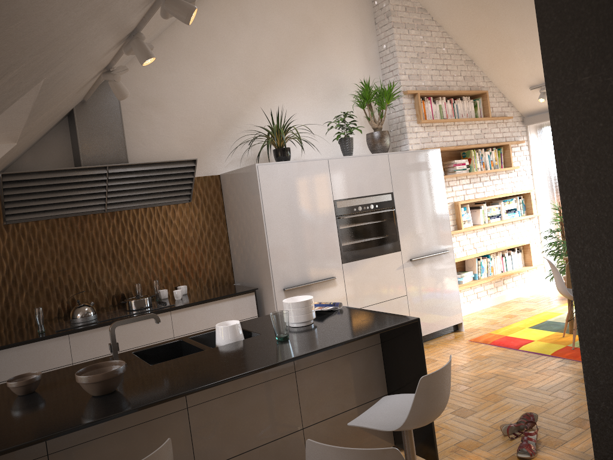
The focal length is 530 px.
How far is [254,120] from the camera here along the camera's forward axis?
17.8 feet

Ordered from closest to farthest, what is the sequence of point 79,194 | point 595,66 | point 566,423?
1. point 595,66
2. point 566,423
3. point 79,194

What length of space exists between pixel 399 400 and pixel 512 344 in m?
2.98

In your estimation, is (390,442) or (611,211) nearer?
(611,211)

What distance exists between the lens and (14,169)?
425 centimetres

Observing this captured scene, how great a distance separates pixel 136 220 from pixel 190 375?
2.64 metres

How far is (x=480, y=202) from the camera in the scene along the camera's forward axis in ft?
22.7

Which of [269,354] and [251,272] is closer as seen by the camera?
[269,354]

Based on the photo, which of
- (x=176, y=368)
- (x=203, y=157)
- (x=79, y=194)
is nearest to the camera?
(x=176, y=368)

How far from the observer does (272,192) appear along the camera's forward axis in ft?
15.1

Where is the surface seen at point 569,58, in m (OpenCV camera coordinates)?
(0.26, -0.15, 0.53)

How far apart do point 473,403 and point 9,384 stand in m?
3.02

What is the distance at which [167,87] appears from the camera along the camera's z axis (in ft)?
16.3

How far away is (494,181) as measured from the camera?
6.94 m

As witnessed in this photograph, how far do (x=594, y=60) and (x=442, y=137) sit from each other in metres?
6.17

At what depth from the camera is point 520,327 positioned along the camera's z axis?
5559mm

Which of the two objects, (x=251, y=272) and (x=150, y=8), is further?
(x=251, y=272)

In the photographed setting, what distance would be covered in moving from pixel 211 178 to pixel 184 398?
292 cm

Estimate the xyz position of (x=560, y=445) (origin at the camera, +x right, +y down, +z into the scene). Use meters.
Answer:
(1.49, 1.40, 3.11)

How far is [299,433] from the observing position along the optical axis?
2.81 metres

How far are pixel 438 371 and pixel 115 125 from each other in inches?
132

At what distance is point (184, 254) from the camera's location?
4.95 m

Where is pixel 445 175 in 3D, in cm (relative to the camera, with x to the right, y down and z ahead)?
(166, -38, 635)
